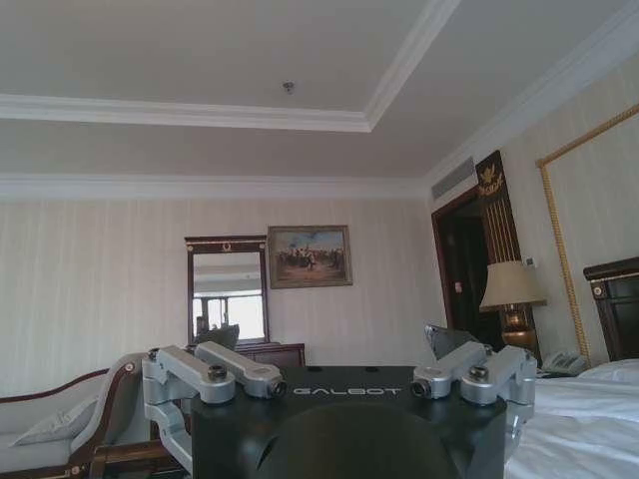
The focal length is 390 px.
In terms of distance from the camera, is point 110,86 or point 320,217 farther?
point 320,217

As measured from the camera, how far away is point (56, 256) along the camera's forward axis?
128.78 inches

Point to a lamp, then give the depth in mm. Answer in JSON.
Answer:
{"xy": [511, 287], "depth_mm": 2603}

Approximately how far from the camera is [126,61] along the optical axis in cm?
230.3

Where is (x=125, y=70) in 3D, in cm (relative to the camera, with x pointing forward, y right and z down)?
(237.5, -115.5, -105.7)

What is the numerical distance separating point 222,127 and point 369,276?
1977mm

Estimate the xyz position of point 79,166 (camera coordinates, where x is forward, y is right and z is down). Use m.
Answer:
(3.200, -1.933, -0.634)

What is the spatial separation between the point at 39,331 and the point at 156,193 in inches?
57.76

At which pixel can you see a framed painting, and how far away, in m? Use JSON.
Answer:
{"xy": [309, 254], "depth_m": 3.774}

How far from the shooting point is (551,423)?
117.6 cm

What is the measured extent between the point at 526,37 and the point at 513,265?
1424mm

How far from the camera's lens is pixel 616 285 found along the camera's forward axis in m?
2.146

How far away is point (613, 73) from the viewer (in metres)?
2.206

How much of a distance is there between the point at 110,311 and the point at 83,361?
0.430 meters

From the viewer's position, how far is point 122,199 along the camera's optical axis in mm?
3510

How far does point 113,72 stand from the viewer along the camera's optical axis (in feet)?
7.786

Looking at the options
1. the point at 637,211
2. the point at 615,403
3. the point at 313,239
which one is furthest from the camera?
the point at 313,239

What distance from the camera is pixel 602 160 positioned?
226.6cm

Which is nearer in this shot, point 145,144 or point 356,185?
point 145,144
